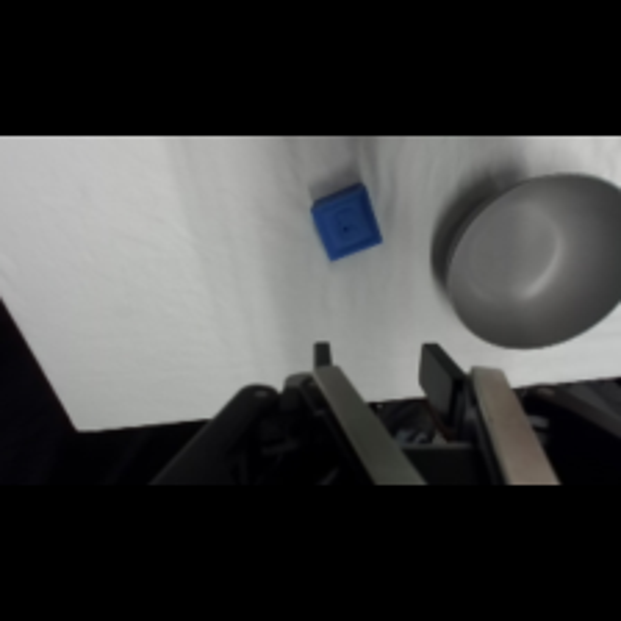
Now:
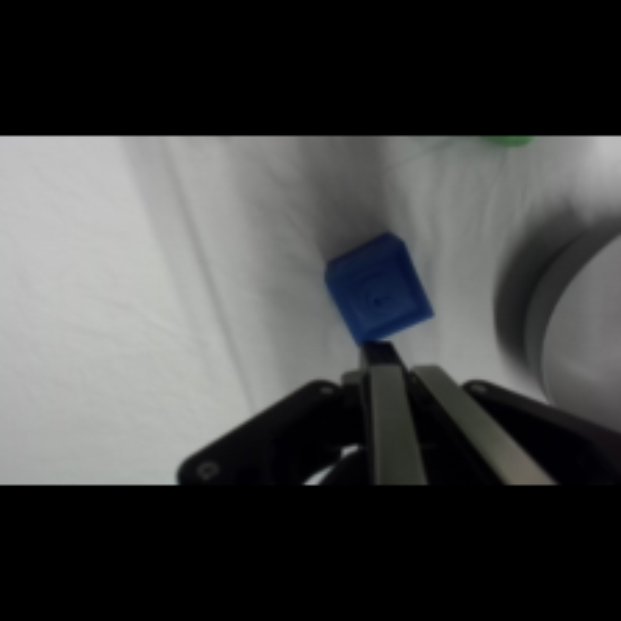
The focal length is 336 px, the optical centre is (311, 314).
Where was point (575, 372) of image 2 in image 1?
[481, 297]
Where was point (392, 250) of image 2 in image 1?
[357, 194]
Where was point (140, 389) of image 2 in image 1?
[167, 287]
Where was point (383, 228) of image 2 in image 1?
[357, 179]
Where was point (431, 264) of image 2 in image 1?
[388, 209]
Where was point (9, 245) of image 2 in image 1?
[76, 165]
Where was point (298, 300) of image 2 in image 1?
[291, 228]
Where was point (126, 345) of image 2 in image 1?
[160, 252]
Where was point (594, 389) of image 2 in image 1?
[492, 310]
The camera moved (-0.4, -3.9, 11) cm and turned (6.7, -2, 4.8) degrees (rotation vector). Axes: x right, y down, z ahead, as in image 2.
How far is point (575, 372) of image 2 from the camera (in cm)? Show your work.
Same point in image 1: (481, 297)
Lens distortion: small
Corrected for the turn = (481, 297) rotated by (-6.7, 2, -4.8) degrees = (495, 321)
Parallax in x = 495 - 575 = -80 px
Pixels from centre = 495 - 311 = 184 px
Depth = (focal length * move right - pixels from centre * move ahead) / parallax = (336 * (-0.4) - 184 * 11) / (-80) = (-134.4 - 2024) / (-80) = -2158.4 / (-80) = 27.0 cm
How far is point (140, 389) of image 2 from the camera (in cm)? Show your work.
Same point in image 1: (167, 287)
Lens distortion: small
Corrected for the turn = (167, 287) rotated by (-6.7, 2, -4.8) degrees = (181, 338)
Parallax in y = 338 - 389 = -51 px
Pixels from centre = 338 - 314 = 24 px
Depth = (focal length * move down - pixels from centre * move ahead) / parallax = (336 * (-3.9) - 24 * 11) / (-51) = (-1310.4 - 264) / (-51) = -1574.4 / (-51) = 30.9 cm
